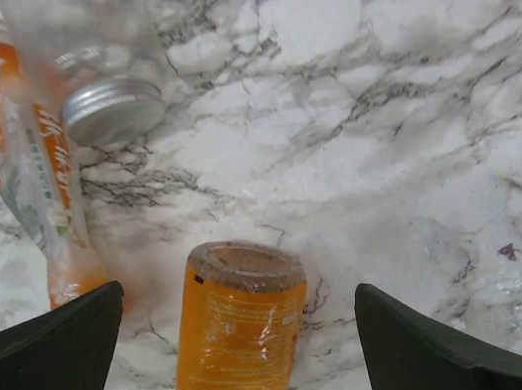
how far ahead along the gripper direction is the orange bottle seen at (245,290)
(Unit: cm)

Roughly 1.5 centimeters.

